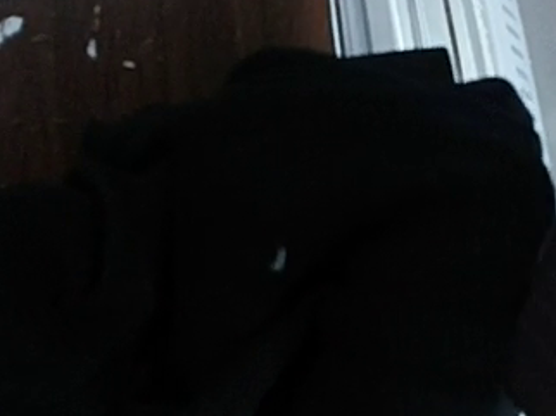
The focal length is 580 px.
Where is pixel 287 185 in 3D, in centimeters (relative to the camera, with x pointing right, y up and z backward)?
(0.1, 0.3, -7.5)

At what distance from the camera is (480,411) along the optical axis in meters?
0.066

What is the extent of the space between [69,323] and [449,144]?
2.13 inches

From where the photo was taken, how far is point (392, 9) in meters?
0.179

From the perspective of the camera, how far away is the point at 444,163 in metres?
0.074

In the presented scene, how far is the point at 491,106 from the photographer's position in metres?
0.081

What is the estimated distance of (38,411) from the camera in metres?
0.067

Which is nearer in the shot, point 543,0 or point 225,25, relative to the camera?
point 225,25

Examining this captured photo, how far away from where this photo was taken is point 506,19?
25.6 centimetres

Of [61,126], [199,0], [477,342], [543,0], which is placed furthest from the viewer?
[543,0]

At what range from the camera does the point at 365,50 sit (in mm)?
164

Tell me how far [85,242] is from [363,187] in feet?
0.120

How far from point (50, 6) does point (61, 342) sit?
57 mm

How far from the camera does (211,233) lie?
0.077m

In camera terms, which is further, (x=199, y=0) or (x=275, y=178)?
(x=199, y=0)

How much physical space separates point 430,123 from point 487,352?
31 millimetres

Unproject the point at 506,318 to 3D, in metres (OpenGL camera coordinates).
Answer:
(0.029, -0.014, -0.069)

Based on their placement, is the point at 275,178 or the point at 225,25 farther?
the point at 225,25

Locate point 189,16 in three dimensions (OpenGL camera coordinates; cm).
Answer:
(-1.9, 3.9, -11.4)

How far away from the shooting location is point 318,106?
0.079 m

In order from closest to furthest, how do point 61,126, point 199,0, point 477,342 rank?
point 477,342 → point 61,126 → point 199,0
